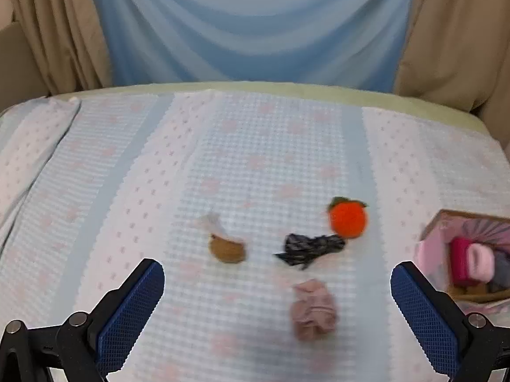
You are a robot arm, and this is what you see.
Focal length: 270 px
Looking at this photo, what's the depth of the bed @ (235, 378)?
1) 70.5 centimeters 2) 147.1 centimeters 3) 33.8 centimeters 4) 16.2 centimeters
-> 3)
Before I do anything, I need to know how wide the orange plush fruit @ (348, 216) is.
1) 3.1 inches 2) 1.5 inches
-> 1)
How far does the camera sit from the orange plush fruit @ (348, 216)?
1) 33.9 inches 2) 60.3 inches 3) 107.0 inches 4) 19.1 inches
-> 4)
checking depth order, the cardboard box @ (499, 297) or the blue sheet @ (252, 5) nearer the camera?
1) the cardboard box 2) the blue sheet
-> 1)
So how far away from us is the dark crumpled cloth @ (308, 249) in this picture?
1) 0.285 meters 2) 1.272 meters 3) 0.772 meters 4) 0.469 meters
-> 4)
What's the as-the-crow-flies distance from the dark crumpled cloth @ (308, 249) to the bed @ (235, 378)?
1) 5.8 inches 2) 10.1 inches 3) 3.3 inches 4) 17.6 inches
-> 2)
